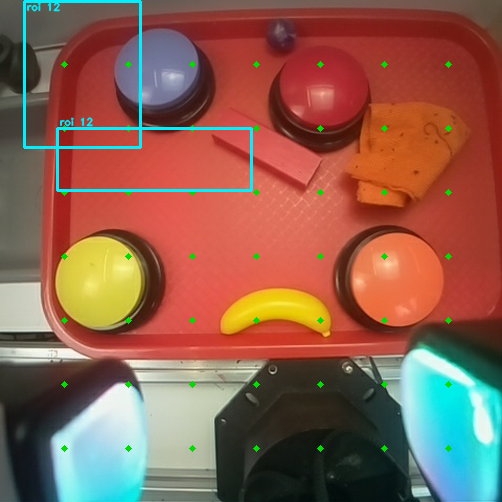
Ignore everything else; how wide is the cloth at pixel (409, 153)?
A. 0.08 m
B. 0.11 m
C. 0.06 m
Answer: A. 0.08 m
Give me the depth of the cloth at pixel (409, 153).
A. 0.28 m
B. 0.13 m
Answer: A. 0.28 m
